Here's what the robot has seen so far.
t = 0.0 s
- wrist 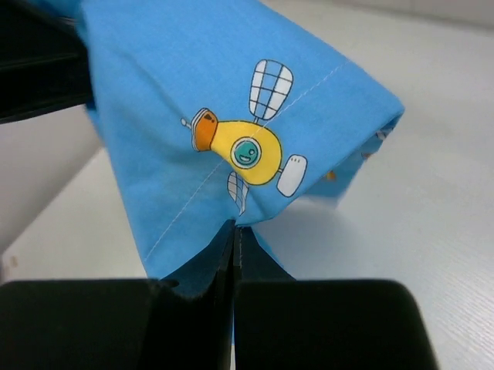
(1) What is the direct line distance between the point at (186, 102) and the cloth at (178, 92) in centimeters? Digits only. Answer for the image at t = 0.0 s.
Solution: 0.6
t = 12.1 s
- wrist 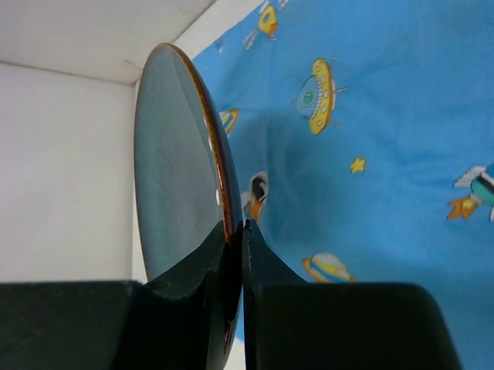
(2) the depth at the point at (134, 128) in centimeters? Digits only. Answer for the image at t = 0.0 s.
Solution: 13.4
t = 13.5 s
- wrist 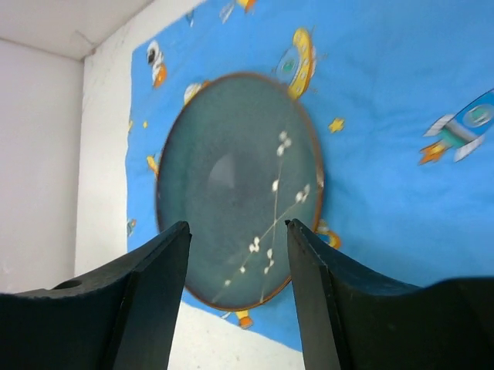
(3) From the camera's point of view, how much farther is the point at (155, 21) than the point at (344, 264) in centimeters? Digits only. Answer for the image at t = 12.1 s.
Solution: 23.7
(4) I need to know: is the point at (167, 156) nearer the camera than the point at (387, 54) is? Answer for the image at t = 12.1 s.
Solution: Nope.
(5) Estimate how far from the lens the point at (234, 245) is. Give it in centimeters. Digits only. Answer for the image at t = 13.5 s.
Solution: 29.3
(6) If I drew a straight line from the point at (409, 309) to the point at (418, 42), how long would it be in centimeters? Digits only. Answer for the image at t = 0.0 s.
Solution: 46.3
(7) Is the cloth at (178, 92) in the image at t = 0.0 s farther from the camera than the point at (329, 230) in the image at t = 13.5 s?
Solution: Nope.
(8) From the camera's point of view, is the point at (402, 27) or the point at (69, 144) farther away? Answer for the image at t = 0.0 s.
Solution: point at (69, 144)
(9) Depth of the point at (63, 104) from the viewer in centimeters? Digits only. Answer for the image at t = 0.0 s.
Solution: 16.3
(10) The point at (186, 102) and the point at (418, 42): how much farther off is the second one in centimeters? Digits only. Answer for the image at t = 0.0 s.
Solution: 27.1
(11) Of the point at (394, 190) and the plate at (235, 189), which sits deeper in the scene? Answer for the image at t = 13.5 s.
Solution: plate at (235, 189)
